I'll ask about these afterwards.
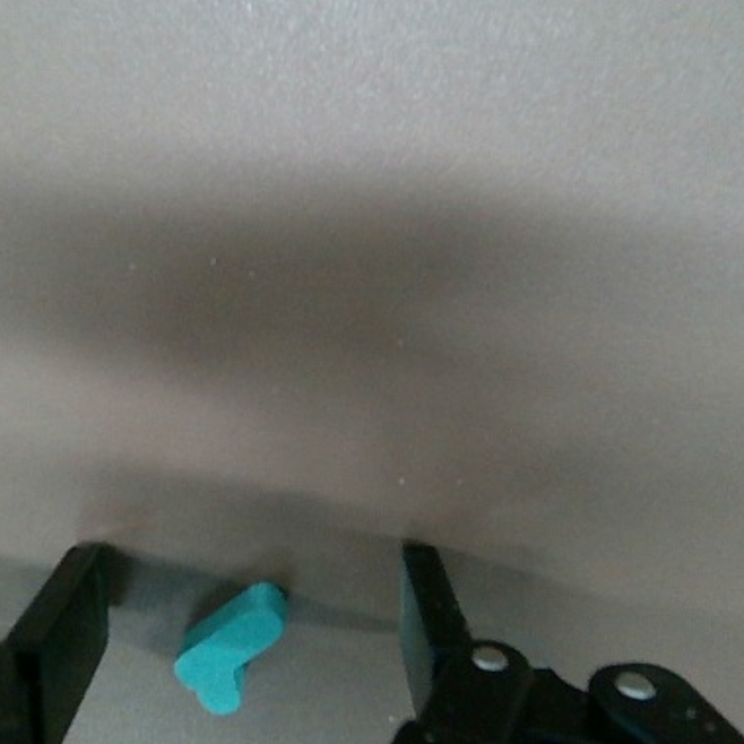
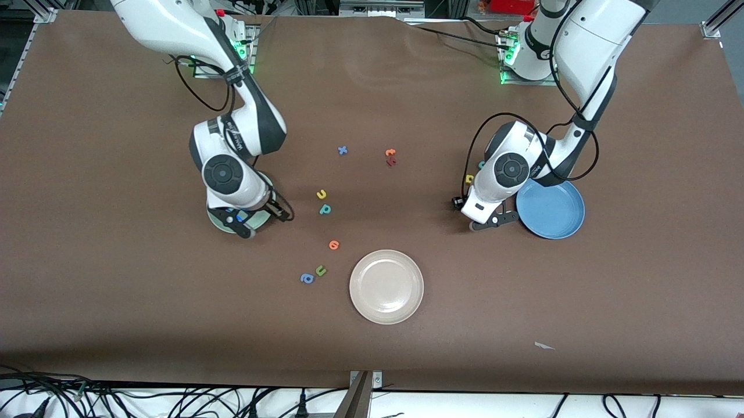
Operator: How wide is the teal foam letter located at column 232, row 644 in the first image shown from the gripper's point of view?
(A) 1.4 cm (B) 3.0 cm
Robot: (A)
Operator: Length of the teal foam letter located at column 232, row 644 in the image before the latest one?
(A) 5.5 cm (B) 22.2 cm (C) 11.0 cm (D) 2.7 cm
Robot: (D)
